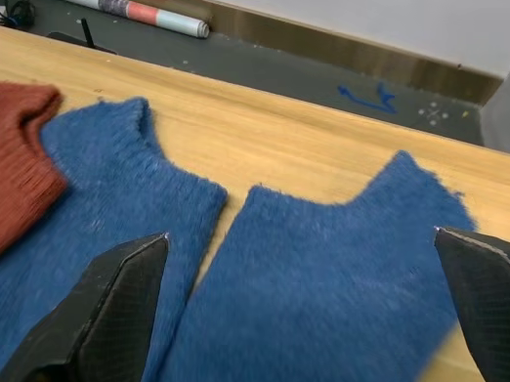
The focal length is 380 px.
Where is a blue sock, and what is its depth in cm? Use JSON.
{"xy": [318, 316], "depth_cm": 13.7}
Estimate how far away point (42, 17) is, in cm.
110.3
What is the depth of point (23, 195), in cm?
16.3
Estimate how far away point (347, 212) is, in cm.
16.3
